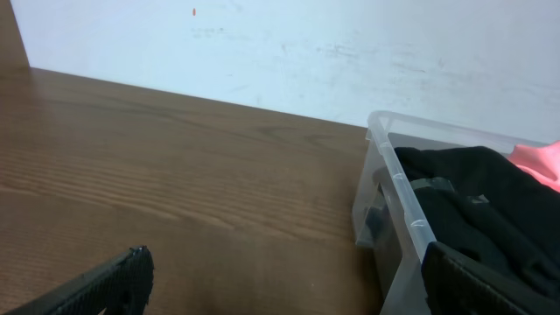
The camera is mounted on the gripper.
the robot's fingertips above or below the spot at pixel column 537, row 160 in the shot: Below.
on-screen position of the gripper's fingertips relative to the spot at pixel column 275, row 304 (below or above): Above.
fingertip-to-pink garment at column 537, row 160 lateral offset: Right: 25.7 cm.
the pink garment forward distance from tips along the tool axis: 18.3 cm.
